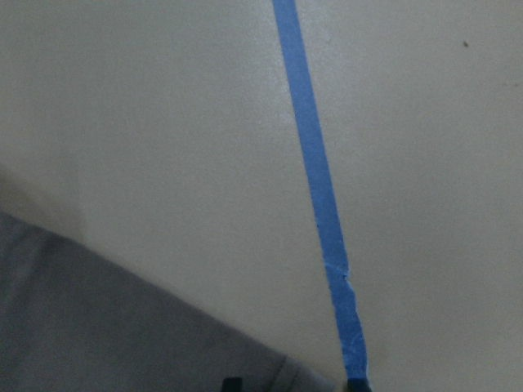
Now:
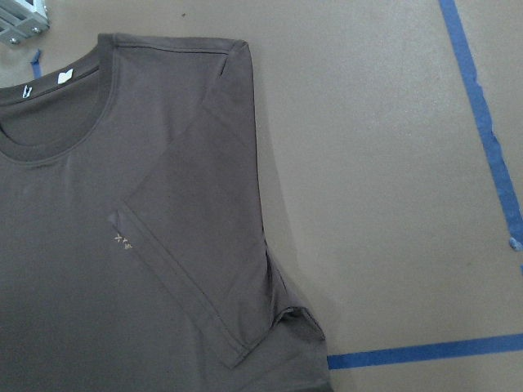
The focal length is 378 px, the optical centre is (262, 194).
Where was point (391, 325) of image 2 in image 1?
out of view
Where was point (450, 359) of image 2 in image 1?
out of view
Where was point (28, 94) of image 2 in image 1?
out of view
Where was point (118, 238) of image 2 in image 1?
out of view
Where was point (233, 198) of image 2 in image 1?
out of view
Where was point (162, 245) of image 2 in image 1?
out of view
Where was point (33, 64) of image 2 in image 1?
out of view
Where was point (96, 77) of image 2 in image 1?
out of view
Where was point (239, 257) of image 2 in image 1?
out of view
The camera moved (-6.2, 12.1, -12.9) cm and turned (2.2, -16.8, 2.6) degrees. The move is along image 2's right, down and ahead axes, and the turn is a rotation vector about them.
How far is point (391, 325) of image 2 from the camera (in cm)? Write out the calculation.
Same point in image 1: out of view, so can't triangulate
Estimated depth ≈ 26.2 cm
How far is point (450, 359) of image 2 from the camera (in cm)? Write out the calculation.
Same point in image 1: out of view, so can't triangulate
Estimated depth ≈ 24.8 cm
